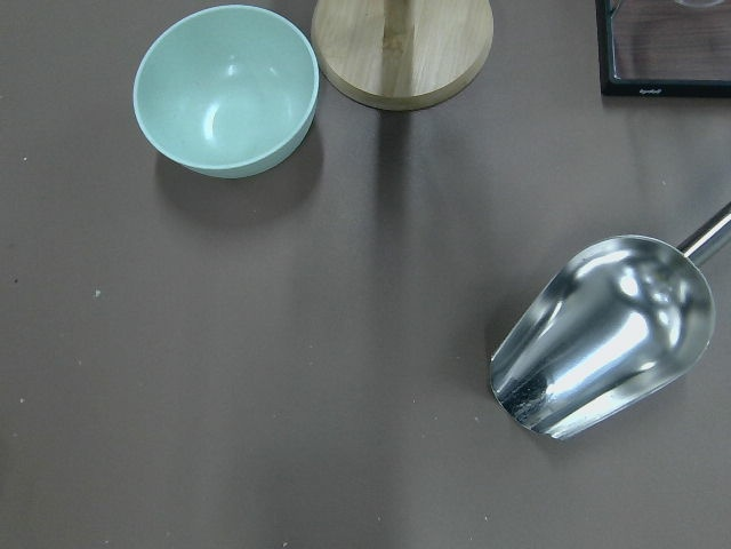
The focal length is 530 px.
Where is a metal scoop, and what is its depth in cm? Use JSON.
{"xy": [620, 323], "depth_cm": 35.3}
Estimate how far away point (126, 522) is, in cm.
36.1
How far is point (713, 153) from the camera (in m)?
0.40
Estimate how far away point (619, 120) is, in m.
0.41
